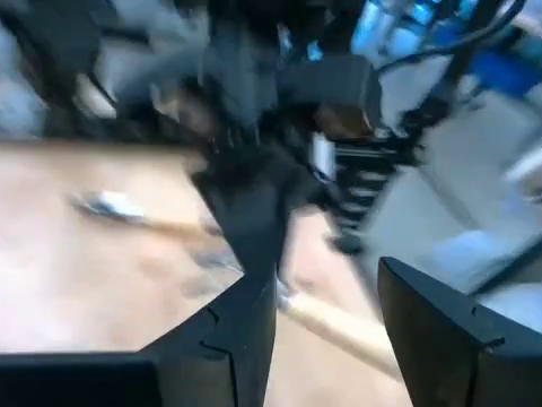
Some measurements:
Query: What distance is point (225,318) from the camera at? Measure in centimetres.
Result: 7.0 centimetres
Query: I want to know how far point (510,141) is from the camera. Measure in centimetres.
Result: 245.4 centimetres
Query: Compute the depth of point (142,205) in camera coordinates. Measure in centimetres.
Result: 44.8 centimetres
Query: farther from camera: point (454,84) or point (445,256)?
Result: point (445,256)
